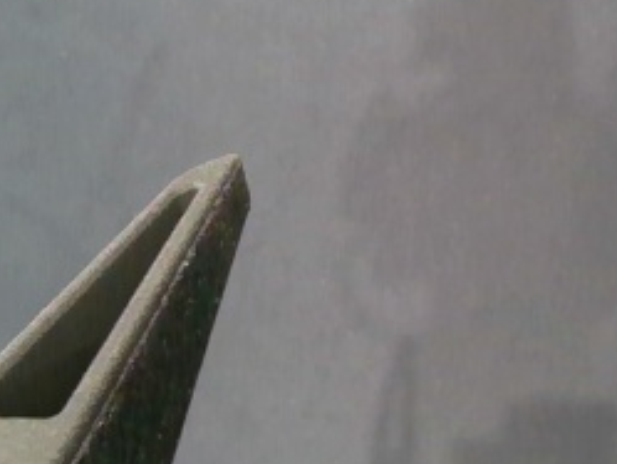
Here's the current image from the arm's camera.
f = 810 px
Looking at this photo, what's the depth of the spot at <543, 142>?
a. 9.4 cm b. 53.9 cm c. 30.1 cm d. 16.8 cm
c. 30.1 cm
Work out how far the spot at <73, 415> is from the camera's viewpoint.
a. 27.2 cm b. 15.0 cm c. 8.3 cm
c. 8.3 cm
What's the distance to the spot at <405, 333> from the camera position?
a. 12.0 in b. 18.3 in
a. 12.0 in
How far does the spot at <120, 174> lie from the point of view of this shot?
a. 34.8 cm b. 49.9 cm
a. 34.8 cm
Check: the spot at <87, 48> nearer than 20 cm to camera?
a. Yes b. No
b. No
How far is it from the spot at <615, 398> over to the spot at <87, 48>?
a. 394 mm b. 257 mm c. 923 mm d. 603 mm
b. 257 mm
